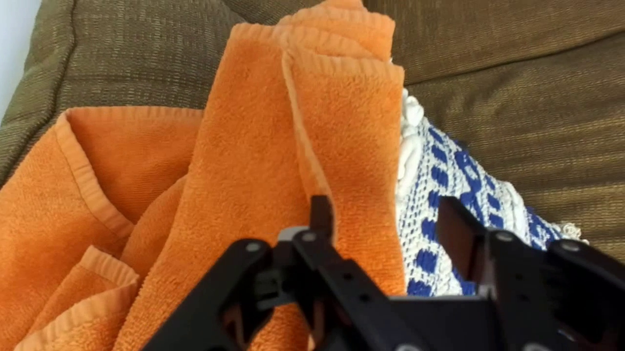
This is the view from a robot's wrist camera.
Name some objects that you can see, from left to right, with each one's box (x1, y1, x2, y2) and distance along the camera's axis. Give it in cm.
- brown couch: [0, 0, 625, 261]; 54.9 cm
- blue and white cloth: [396, 89, 580, 296]; 26.8 cm

